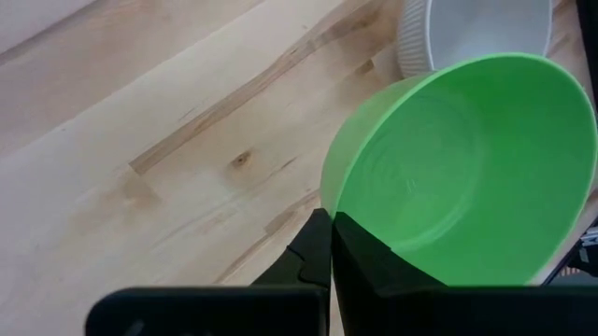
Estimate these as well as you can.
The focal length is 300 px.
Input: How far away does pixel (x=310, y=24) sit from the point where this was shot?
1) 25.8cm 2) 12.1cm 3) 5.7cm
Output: 1
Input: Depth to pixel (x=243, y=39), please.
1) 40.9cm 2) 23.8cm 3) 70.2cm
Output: 2
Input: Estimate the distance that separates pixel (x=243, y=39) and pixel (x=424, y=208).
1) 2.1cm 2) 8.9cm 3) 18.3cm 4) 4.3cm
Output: 3
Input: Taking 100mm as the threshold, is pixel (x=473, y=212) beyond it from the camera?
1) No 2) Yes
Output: 2
